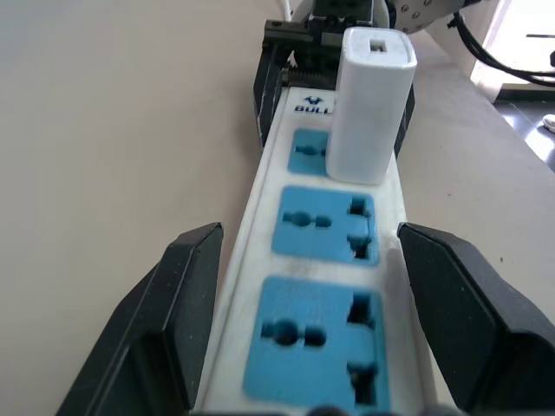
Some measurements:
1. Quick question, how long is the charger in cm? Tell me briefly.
Approximately 5.7 cm.
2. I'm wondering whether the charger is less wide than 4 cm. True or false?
true
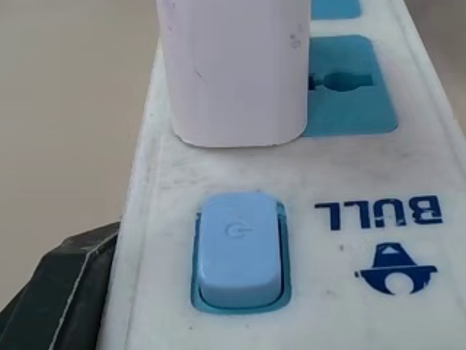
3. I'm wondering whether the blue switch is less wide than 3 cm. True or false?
true
